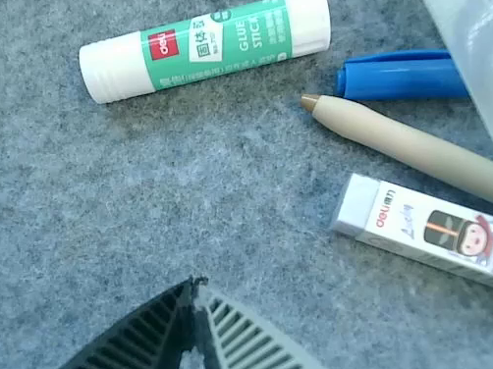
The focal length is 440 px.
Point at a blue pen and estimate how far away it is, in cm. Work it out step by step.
Location: (403, 77)
Edge pixels: (400, 51), (402, 98)
Apparent span = √((402 - 400)² + (98 - 51)²) = 47 px
Actual span ≈ 1.6 cm
Distance = focal length · actual span / apparent span = 440 · 1.6 / 47 = 15.0 cm
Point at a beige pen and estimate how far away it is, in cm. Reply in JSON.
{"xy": [413, 147], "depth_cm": 14.2}
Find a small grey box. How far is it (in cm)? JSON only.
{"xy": [433, 234], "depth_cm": 13.2}
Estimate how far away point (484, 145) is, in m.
0.144
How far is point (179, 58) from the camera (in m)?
0.154
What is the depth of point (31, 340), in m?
0.149
